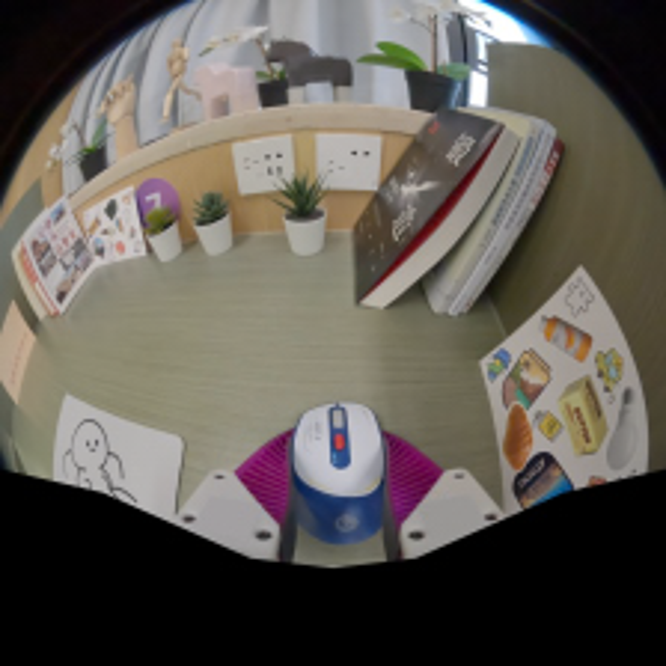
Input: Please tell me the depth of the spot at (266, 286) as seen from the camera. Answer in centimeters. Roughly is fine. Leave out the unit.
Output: 31
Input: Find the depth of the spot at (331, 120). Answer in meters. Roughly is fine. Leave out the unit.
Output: 0.26
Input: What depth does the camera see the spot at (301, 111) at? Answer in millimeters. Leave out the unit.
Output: 244
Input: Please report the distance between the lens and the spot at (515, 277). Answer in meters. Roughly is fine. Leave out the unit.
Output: 0.24
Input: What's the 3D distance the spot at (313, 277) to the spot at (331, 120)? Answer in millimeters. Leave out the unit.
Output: 221
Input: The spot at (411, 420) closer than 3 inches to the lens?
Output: No
